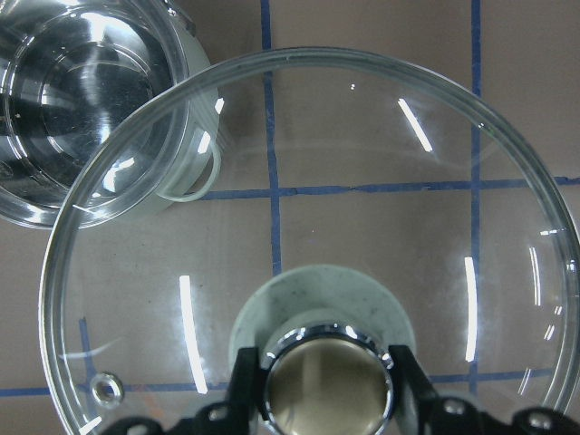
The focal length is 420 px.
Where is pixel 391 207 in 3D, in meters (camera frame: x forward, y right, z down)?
(0.494, 0.113, -0.009)

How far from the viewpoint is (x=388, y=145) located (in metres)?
0.49

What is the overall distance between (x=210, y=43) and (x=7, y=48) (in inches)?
7.96

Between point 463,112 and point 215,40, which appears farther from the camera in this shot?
point 215,40

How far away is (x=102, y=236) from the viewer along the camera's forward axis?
19.86 inches

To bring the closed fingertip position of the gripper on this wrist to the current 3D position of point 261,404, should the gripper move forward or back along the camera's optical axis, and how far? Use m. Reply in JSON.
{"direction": "back", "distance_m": 0.031}

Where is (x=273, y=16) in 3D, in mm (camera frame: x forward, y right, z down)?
(473, -25, -224)

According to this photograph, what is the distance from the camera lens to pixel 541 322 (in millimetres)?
507

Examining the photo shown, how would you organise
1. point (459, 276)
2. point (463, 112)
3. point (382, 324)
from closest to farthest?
point (382, 324) → point (463, 112) → point (459, 276)

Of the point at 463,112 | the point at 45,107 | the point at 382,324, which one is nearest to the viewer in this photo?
the point at 382,324

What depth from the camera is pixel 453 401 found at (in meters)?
0.11

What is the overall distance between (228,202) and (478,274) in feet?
1.02

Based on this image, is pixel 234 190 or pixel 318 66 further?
pixel 234 190

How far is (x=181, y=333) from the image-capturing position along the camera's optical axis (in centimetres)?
51.5

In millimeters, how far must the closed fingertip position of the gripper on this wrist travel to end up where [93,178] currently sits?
128

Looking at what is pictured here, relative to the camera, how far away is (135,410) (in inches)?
20.05

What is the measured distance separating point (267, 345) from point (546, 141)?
1.555 ft

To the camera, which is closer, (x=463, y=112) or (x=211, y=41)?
(x=463, y=112)

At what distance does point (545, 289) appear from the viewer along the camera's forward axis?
1.647 ft

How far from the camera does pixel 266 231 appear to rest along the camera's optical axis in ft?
1.64

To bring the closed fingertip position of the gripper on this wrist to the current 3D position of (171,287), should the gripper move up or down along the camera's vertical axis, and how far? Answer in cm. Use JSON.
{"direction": "down", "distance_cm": 2.9}

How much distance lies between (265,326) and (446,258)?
0.40 meters

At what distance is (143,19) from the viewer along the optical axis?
0.36 m

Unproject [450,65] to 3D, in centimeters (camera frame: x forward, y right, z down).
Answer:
(47.6, 17.7, -17.0)

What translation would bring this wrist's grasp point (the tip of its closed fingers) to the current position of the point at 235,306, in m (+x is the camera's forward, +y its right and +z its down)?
(0.351, -0.084, 0.052)

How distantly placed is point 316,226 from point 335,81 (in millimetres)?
169

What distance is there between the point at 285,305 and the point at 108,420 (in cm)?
11.6
